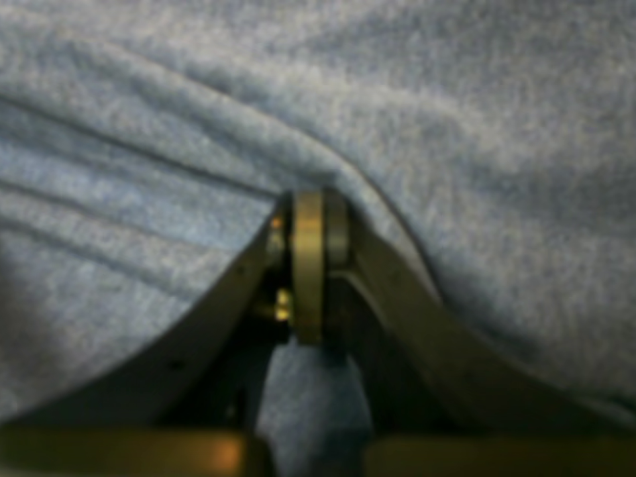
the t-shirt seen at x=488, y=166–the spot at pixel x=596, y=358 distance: 2.5 inches
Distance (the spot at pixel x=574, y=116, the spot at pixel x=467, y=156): 1.2 inches
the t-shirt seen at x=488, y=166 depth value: 4.0 inches
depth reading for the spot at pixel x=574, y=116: 3.9 inches
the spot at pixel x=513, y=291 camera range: 4.1 inches
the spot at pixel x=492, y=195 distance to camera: 4.0 inches
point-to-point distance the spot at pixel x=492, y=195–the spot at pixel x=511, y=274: 0.9 inches
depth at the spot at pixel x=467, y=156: 4.0 inches
